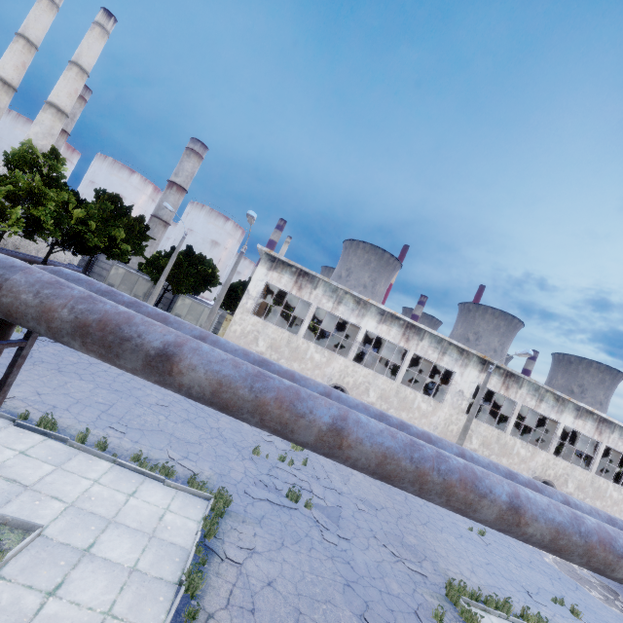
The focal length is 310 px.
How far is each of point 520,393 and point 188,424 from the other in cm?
2444

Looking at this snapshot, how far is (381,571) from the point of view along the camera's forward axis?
10039 mm

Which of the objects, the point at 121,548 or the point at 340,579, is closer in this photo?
the point at 121,548

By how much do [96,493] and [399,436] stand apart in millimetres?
8491

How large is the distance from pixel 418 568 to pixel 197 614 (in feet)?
28.1

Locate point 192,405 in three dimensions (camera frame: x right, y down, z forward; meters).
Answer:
(-6.19, 4.88, 16.17)

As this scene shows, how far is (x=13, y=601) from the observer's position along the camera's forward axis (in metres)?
5.07

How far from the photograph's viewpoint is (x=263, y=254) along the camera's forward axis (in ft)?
79.2

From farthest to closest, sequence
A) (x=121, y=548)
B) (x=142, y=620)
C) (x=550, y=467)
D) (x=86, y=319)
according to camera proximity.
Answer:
(x=550, y=467) > (x=121, y=548) > (x=142, y=620) > (x=86, y=319)

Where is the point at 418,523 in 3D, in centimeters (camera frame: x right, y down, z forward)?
(507, 1006, 1480)

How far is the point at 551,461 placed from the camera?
24.8 metres

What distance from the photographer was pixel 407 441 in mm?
3451

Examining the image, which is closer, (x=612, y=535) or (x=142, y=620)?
(x=612, y=535)

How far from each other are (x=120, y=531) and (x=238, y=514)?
11.4 feet

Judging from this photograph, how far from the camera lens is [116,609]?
561 centimetres

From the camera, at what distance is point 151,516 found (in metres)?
8.00

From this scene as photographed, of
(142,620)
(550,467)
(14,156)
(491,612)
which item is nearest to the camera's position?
(142,620)

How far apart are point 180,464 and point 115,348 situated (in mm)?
9503

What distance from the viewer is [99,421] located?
1100 centimetres

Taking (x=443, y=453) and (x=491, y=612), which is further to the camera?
(x=491, y=612)

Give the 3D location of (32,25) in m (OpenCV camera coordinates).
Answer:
(-35.70, -36.57, 39.88)

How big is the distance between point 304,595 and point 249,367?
7.91 metres

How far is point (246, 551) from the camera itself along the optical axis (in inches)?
328
